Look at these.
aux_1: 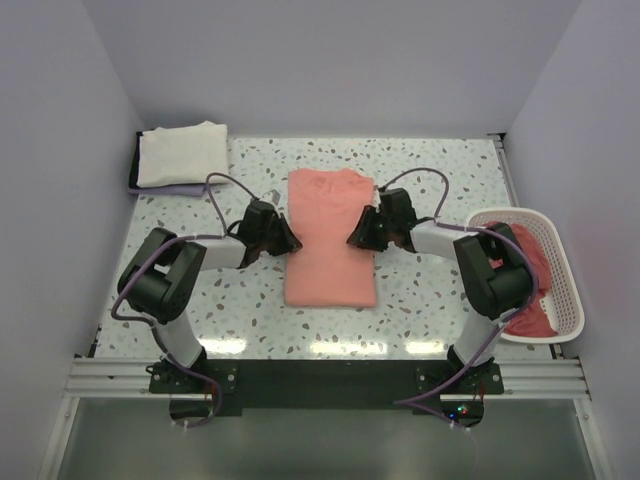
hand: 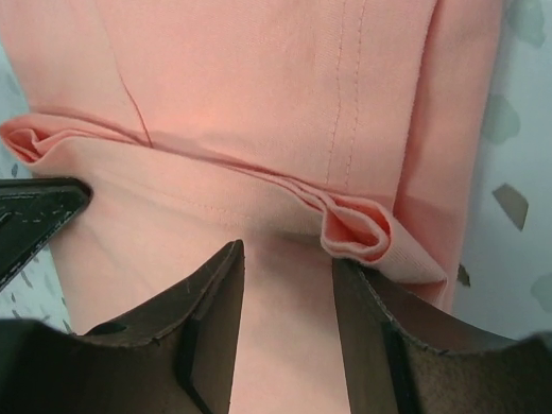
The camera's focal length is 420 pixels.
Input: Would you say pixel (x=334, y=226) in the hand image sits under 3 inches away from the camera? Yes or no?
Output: No
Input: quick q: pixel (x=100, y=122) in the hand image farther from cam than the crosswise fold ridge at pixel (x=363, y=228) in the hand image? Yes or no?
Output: Yes
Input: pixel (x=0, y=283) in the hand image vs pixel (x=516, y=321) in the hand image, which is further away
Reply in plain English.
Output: Pixel (x=0, y=283) in the hand image is the more distant one.
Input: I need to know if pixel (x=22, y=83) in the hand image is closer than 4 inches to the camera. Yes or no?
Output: No
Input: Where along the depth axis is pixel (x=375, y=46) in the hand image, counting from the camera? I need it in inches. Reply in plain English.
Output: About 4.5 inches from the camera.
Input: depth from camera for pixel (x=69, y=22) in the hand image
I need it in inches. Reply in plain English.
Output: I'd estimate 7.4 inches.
